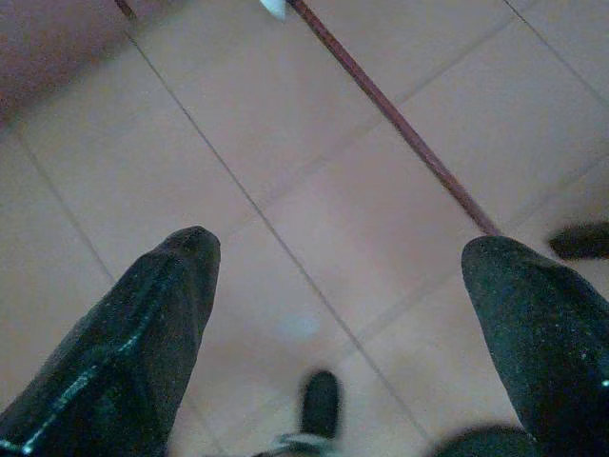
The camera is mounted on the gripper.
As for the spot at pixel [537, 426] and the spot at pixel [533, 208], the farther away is the spot at pixel [533, 208].
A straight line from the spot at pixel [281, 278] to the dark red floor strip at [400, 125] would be 0.356 m long.
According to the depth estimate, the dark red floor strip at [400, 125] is 0.697 m from the camera.
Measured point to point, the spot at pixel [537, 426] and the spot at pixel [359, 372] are 0.604 m apart.
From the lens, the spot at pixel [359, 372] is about 0.633 m away.
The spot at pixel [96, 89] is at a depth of 0.773 m.
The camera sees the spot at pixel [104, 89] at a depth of 0.771 m.
